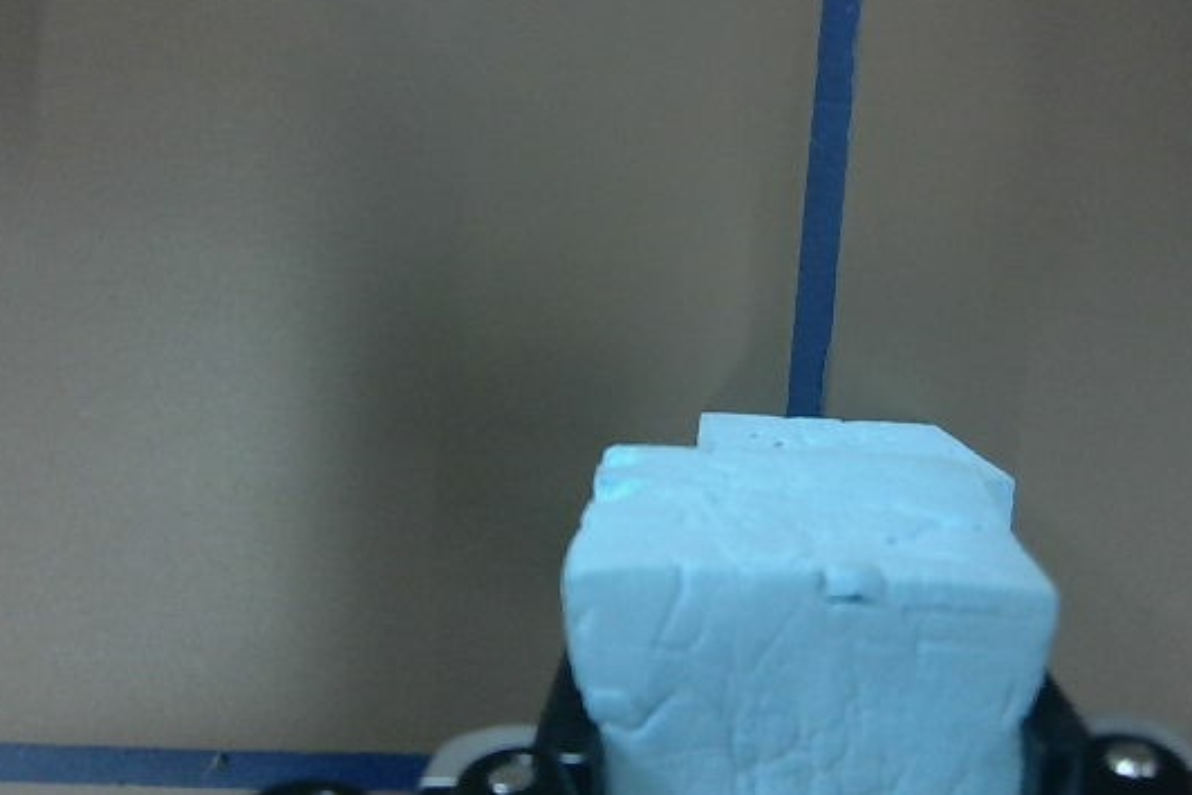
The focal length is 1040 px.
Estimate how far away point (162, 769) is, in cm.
25.5
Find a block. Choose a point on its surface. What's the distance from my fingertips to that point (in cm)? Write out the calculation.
Where the fingertips would meet: pixel (787, 665), depth ≈ 16.0 cm
Block: pixel (807, 612), depth ≈ 12.6 cm
Ahead = object depth - fingertip depth = 12.6 - 16.0 = -3.4 cm
Right of the fingertips ≈ 0.0 cm
Down from the fingertips ≈ -1.9 cm
Total distance = sqrt(ahead^2 + right^2 + down^2) = sqrt((-3.4)^2 + 0.0^2 + (-1.9)^2) = 3.9 cm
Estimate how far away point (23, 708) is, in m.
0.252
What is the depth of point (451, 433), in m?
0.256
